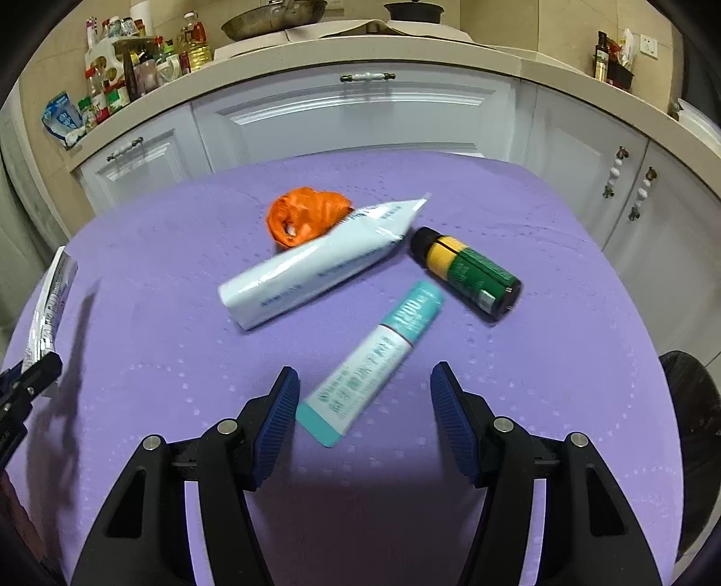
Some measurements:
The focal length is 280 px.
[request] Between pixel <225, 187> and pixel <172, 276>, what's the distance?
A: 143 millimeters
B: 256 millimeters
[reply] A: 143 millimeters
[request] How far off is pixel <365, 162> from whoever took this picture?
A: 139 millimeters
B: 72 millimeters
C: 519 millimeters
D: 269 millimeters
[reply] D: 269 millimeters
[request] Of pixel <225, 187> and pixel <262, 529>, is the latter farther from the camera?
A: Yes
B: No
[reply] B: No
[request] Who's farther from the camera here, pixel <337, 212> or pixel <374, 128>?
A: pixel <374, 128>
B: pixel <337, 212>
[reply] A: pixel <374, 128>
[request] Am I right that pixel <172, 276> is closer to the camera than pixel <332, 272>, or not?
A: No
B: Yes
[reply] A: No
